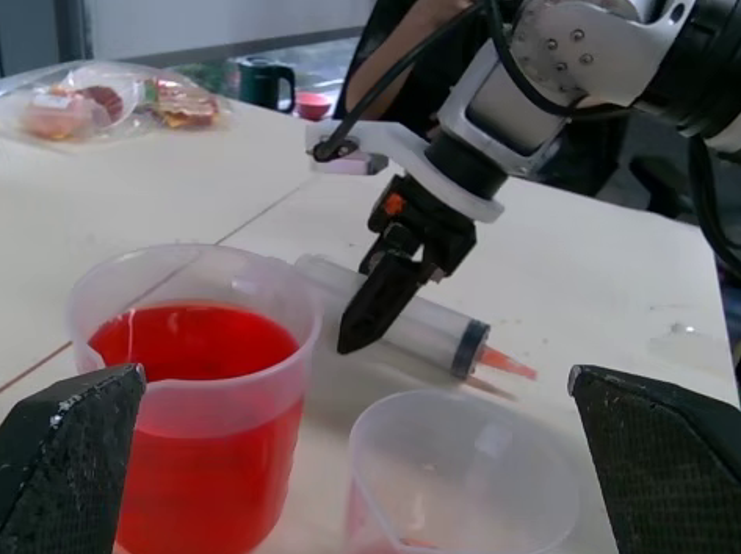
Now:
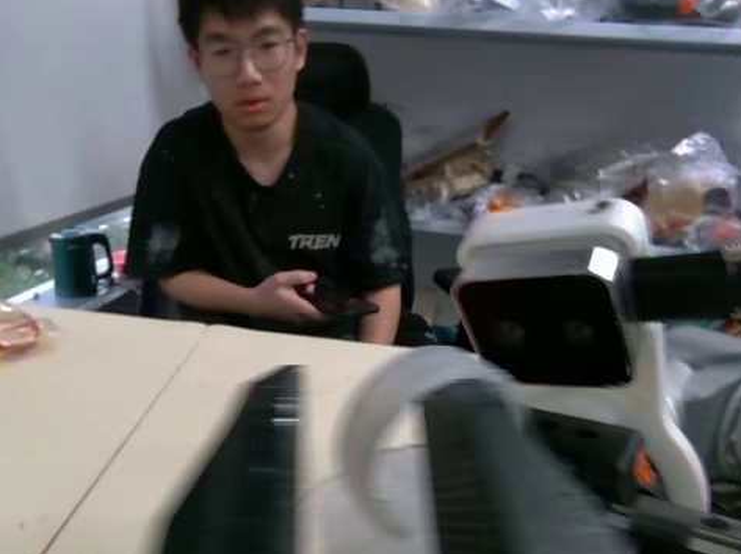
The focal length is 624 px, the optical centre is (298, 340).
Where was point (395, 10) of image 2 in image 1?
out of view
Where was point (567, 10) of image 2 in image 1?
out of view
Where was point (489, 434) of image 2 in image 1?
on the gripper
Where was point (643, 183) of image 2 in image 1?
out of view
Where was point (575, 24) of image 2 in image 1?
out of view
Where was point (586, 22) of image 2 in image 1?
out of view
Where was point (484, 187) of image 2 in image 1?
hidden
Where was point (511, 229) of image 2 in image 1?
out of view
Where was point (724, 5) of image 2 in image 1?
out of view
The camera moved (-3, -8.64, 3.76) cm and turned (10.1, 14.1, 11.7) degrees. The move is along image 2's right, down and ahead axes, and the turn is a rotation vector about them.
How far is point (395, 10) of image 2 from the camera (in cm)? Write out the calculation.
In image 1: out of view, so can't triangulate
Estimated depth ≈ 144.1 cm
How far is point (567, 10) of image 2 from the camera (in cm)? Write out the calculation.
In image 1: out of view, so can't triangulate
Estimated depth ≈ 132.7 cm
